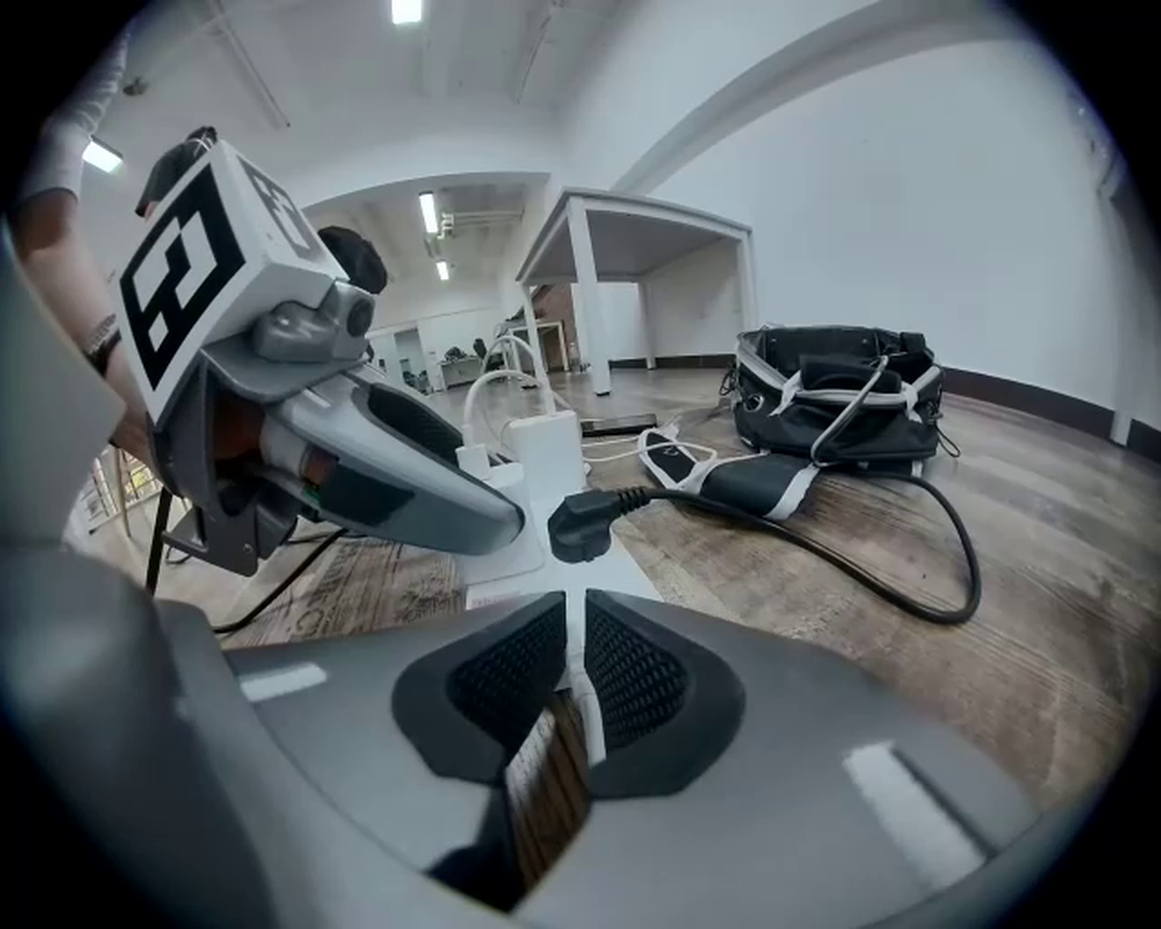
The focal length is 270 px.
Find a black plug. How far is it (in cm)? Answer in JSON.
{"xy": [583, 521], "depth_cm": 14.1}
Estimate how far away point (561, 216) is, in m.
0.851
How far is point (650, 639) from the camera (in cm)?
6.5
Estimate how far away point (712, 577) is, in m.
0.152
